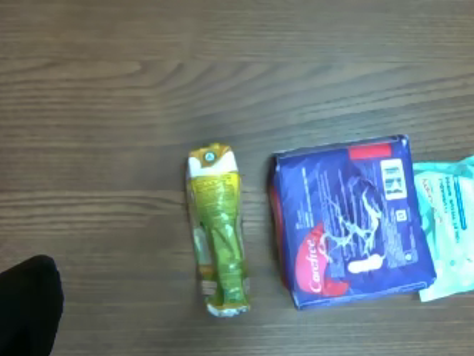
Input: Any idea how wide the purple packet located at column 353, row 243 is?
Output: 11.8 cm.
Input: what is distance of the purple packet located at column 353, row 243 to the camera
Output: 37.6 cm.
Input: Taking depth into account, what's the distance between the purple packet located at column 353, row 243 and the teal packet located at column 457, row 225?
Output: 10.6 cm.
